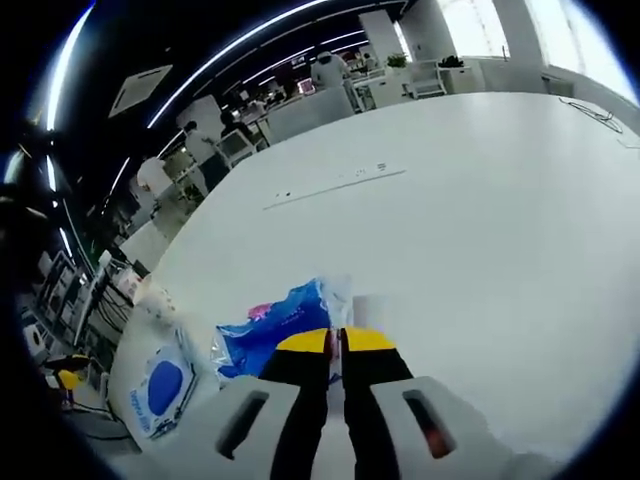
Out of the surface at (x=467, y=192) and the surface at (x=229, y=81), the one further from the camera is the surface at (x=229, y=81).
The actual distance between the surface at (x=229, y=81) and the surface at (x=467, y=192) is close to five thousand six hundred twenty-eight millimetres.
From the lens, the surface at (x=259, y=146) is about two thousand six hundred thirty-five millimetres away.
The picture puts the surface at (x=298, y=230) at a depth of three hundred thirty-one millimetres.
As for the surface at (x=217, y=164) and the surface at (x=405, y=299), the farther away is the surface at (x=217, y=164).
